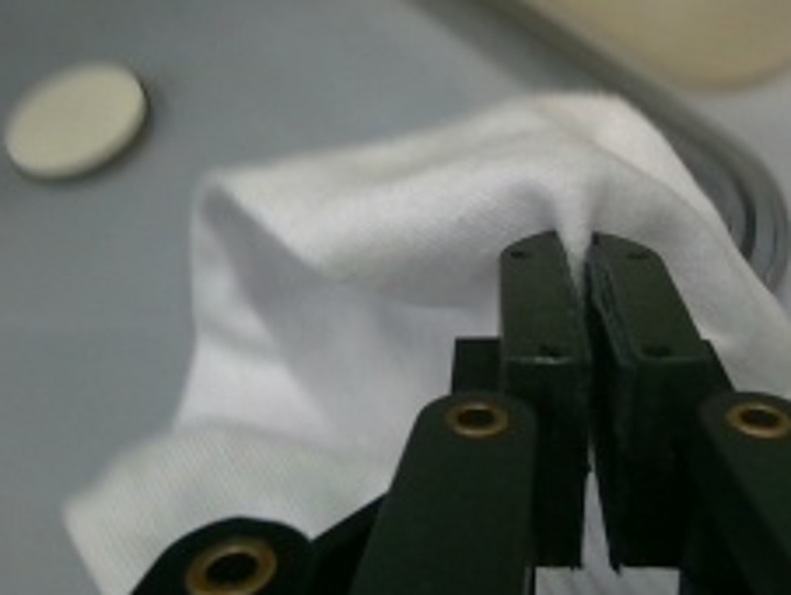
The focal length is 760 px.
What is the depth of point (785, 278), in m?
0.147
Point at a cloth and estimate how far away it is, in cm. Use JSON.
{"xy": [383, 302], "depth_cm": 12.5}
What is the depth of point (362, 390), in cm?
12.7
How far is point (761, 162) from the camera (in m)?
0.161
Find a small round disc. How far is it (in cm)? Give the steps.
Position in the image: (75, 124)
Edge pixels: (12, 152), (141, 88)
Apparent size = sqrt((141 - 12)**2 + (152 - 88)**2) = 144 px
Real size ~ 3.4 cm
Distance from the camera = focal length * real size / apparent size = 760 * 3.4 / 144 = 17.9 cm
